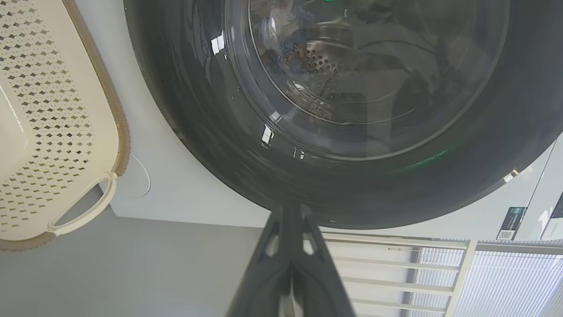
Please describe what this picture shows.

The picture shows a gripper in front of a white front-loading washing machine with a round, dark-rimmed glass door, with a perforated cream basket to the left and white bars at the lower right.

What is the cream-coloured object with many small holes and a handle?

A laundry basket.

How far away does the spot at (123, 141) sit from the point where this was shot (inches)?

The spot at (123, 141) has a depth from the camera of 17.3 inches.

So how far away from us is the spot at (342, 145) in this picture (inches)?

Along the camera's viewing axis, the spot at (342, 145) is 15.4 inches out.

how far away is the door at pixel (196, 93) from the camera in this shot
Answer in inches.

Seen from the camera, the door at pixel (196, 93) lies at a depth of 14.2 inches.

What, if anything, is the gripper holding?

Nothing.

